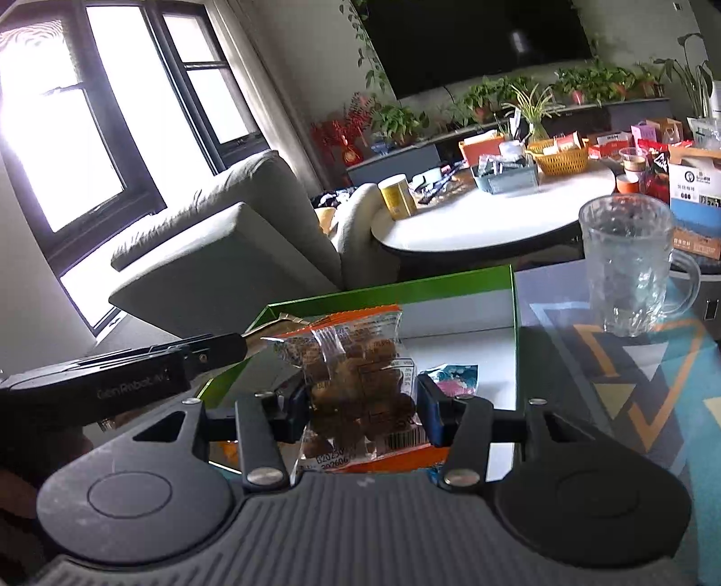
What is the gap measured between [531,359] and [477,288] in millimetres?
77

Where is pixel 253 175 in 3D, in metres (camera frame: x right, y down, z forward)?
(-0.211, -0.238, 0.587)

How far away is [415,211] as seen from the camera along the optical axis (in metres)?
0.948

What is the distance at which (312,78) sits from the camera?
6.971 feet

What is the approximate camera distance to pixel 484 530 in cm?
4.1

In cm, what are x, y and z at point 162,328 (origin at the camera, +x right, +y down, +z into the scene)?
(-59.1, 8.3, 86.0)

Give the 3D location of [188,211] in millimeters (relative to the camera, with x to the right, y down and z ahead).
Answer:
(-372, -188, 625)

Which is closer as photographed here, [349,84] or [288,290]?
[288,290]

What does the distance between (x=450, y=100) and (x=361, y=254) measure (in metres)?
1.873

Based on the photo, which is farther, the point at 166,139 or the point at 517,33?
the point at 517,33

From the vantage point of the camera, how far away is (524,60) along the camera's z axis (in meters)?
1.705

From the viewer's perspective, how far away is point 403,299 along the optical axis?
314 mm

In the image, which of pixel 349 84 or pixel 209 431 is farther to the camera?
pixel 349 84

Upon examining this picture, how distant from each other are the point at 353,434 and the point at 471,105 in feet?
7.728

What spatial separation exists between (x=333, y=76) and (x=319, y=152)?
2.009ft

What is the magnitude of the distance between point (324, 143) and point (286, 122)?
0.348m

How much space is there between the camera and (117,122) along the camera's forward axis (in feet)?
3.484

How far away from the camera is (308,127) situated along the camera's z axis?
7.494 ft

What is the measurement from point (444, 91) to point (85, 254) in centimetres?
237.7

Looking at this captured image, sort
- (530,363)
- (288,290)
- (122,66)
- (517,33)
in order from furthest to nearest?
(517,33)
(122,66)
(288,290)
(530,363)

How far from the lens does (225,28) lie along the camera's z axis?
1.627 metres

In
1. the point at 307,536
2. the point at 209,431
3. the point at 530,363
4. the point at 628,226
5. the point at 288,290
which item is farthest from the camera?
the point at 288,290

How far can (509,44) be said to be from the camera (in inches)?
65.42
